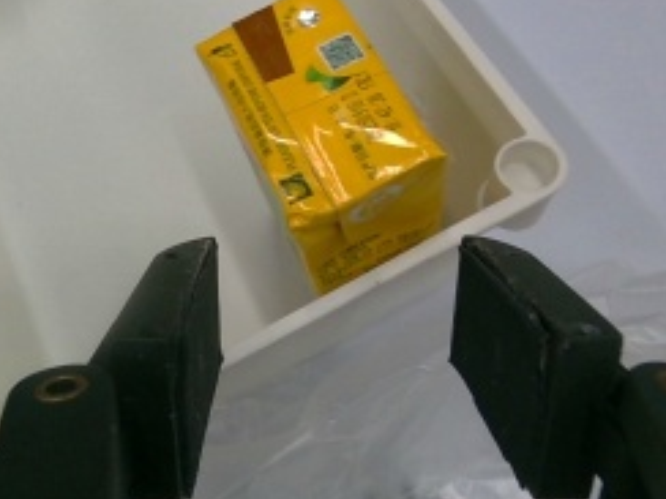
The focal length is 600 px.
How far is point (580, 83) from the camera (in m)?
0.255
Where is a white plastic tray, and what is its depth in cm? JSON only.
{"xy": [75, 145], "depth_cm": 28.5}
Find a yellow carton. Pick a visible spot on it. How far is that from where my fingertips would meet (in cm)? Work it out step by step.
Where the fingertips would meet: at (351, 301), depth ≈ 11.2 cm
Yellow carton: at (348, 156), depth ≈ 13.9 cm
Ahead = object depth − fingertip depth = 13.9 − 11.2 = 2.7 cm
Right of the fingertips ≈ 0.1 cm
Down from the fingertips ≈ -3.2 cm
Total distance = √(ahead² + right² + down²) = √(2.7² + 0.1² + (-3.2)²) = 4.2 cm
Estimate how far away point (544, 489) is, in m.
0.077
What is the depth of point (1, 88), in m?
0.305
